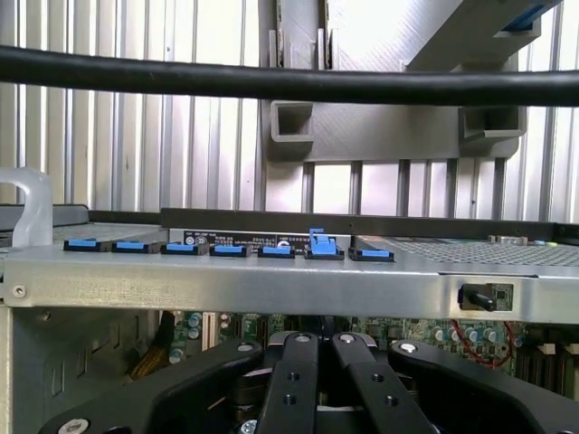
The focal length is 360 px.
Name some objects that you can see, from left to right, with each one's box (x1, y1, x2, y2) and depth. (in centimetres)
1. white plastic hook: [0, 167, 52, 248]; 15.3 cm
2. blue plastic latch: [68, 240, 97, 248]; 14.6 cm
3. blue plastic latch: [116, 241, 145, 250]; 14.7 cm
4. blue plastic latch: [166, 243, 195, 251]; 14.7 cm
5. green circuit board: [171, 312, 524, 374]; 27.7 cm
6. blue plastic latch: [214, 245, 242, 253]; 14.6 cm
7. blue plastic latch: [262, 246, 291, 255]; 14.7 cm
8. gray plastic bracket: [270, 100, 314, 156]; 27.4 cm
9. blue plastic latch: [309, 229, 337, 255]; 15.6 cm
10. blue plastic latch: [361, 250, 391, 258]; 14.6 cm

